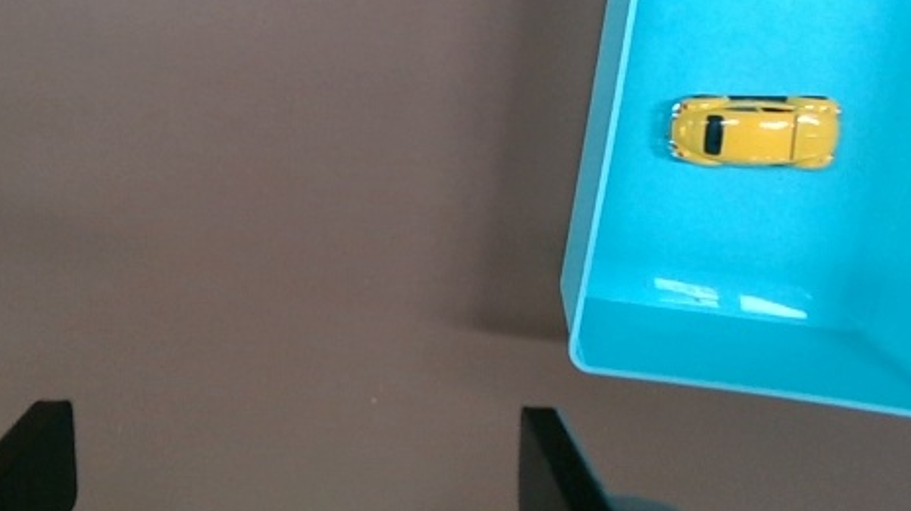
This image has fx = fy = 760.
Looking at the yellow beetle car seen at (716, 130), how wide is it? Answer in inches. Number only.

1.8

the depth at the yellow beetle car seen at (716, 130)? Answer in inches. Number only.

19.1

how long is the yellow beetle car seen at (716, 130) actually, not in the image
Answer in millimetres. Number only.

104

